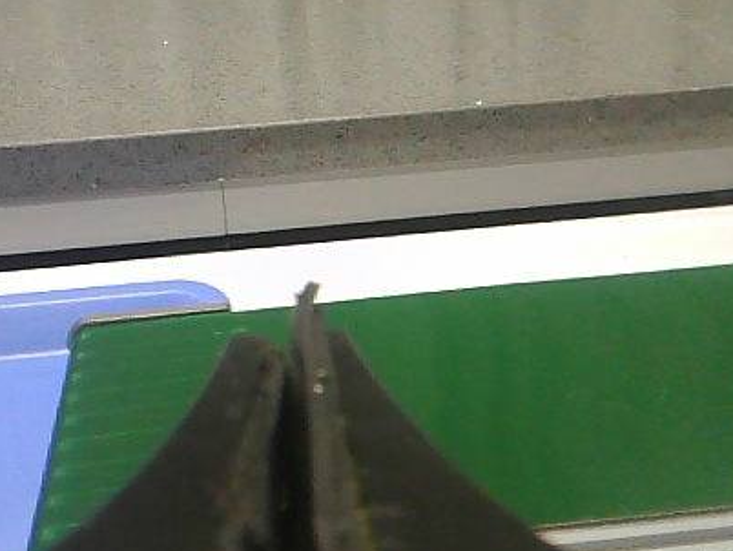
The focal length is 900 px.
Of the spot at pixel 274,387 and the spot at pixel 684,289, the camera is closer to the spot at pixel 274,387.
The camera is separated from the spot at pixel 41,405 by 47.6 centimeters.
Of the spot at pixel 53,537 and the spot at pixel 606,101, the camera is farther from the spot at pixel 606,101.
